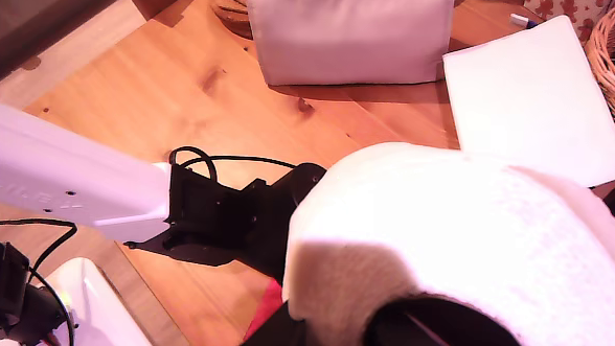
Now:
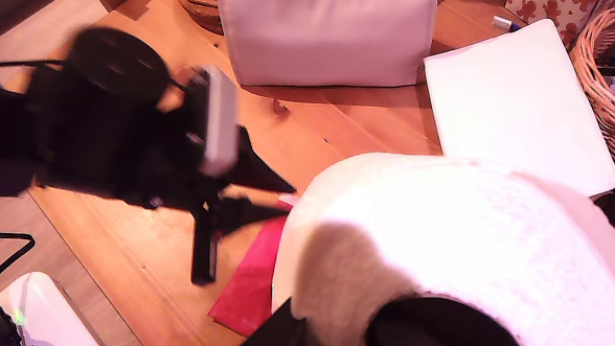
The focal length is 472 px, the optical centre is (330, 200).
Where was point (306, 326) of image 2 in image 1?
on the gripper
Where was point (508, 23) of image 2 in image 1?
[525, 20]
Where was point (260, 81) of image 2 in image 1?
[287, 80]
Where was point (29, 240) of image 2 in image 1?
[72, 227]
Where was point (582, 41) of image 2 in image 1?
[595, 33]
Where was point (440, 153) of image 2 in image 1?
[457, 146]
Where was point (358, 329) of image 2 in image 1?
moved
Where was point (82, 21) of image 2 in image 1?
[121, 32]
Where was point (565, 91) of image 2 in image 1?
[579, 82]
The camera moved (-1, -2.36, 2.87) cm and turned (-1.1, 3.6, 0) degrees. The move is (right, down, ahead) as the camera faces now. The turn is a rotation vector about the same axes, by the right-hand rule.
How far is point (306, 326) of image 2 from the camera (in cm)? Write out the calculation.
In image 1: it moves with the camera, so can't triangulate
Depth by eye ≈ 10.5 cm
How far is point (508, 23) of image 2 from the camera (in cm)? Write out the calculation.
In image 1: (525, 20)
Lens distortion: small
Corrected for the turn = (525, 20) rotated by (1.1, -3.6, 0) degrees = (492, 14)
Shift in x = 492 - 508 = -16 px
Pixels from centre = 492 - 330 = 162 px
Depth = (focal length * move right - pixels from centre * move ahead) / shift = (472 * (-1) - 162 * 2.87) / (-16) = (-472 - 464.94) / (-16) = -936.94 / (-16) = 58.6 cm
